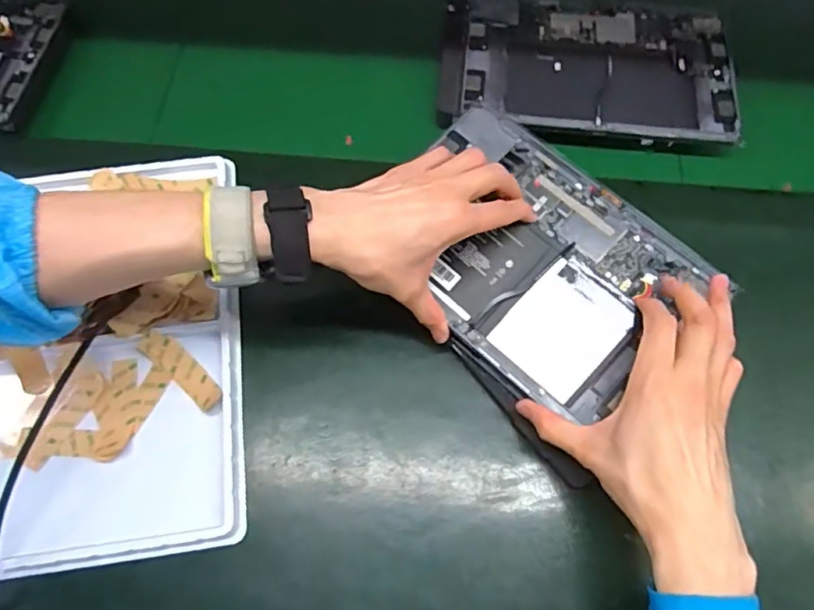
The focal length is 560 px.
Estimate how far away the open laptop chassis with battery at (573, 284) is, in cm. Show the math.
Edges: (464, 113), (704, 293)
Actual size: about 23.3 cm
Size in the image = sqrt((704 - 464)^2 + (293 - 113)^2) = 300 px
Distance = focal length * actual size / size in the image = 560 * 23.3 / 300 = 43.5 cm
